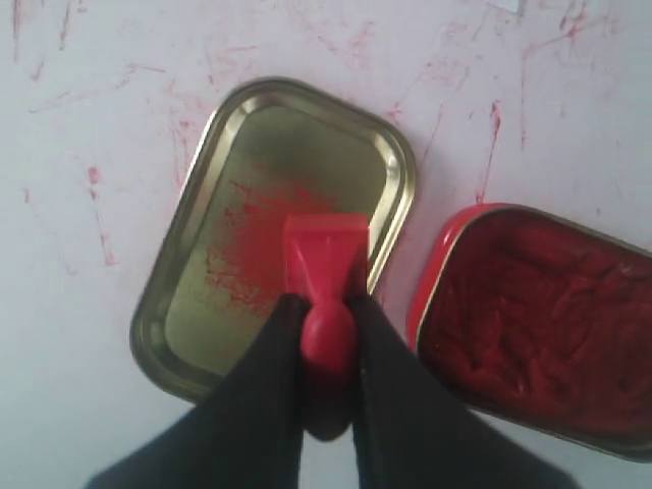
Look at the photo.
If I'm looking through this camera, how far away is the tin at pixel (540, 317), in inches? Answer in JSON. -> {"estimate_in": 8.4}
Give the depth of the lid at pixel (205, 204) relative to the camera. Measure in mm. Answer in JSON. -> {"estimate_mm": 200}
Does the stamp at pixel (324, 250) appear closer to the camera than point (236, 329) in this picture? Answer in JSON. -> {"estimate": true}
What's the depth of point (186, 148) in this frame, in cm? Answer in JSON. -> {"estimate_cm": 19.7}
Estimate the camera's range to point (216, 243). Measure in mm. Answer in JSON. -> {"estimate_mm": 203}
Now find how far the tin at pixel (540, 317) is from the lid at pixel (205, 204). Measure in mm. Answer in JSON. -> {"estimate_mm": 147}
